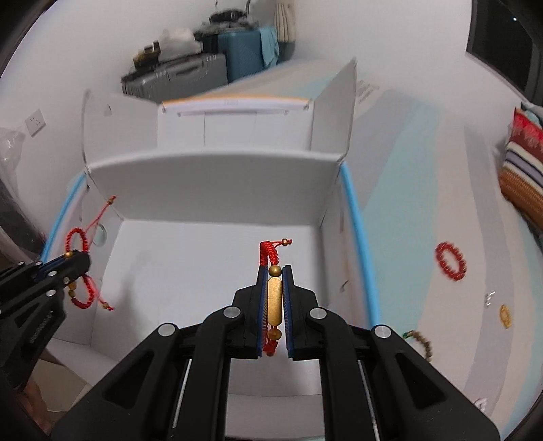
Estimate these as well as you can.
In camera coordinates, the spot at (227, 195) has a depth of 9.8 in.
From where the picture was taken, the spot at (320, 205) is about 10.2 in away.
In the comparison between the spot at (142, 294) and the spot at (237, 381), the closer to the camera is the spot at (237, 381).
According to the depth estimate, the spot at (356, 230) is 6.2 in from the camera.
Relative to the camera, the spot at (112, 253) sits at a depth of 10.0 in.
